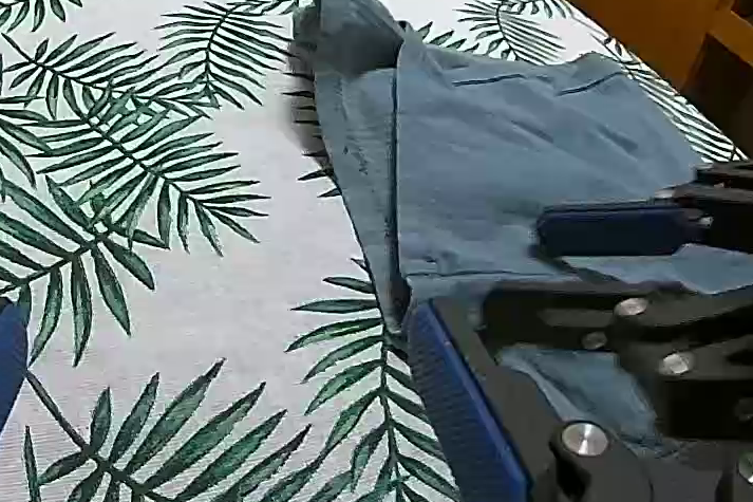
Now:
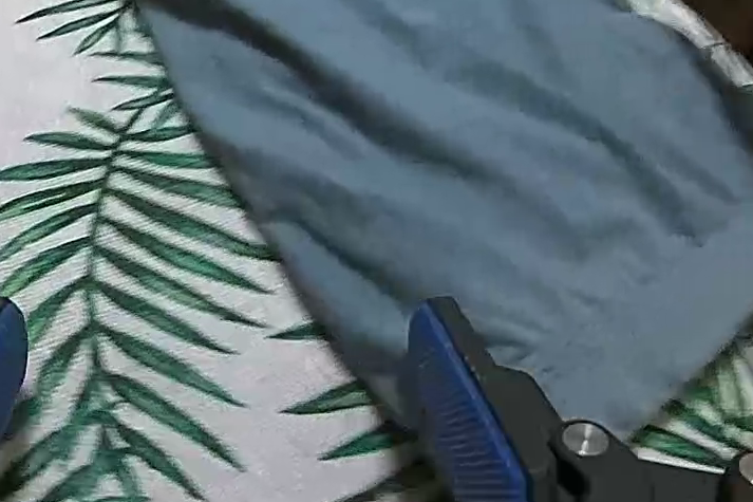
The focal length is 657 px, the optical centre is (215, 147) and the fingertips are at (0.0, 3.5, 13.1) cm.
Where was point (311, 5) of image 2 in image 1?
[516, 192]
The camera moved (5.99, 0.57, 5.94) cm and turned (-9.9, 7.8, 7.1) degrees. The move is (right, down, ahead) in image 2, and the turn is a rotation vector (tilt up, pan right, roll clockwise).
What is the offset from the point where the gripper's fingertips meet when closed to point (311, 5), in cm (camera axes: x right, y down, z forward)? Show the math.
In image 1: (516, 192)
Lens distortion: too large to triangulate
Estimated depth: about 20.1 cm
Right of the camera = (x - centre x) * depth / focal length = (311 - 215) * 20.1 / 657 = 2.9 cm
Down from the camera = (y - centre y) * depth / focal length = (5 - 147) * 20.1 / 657 = -4.3 cm
From the fingertips = (right, down, depth) - fingertips = (2.9, -4.3, 20.1) - (0.0, 3.5, 13.1) = (2.9, -7.8, 7.0) cm
Between the fingers? no
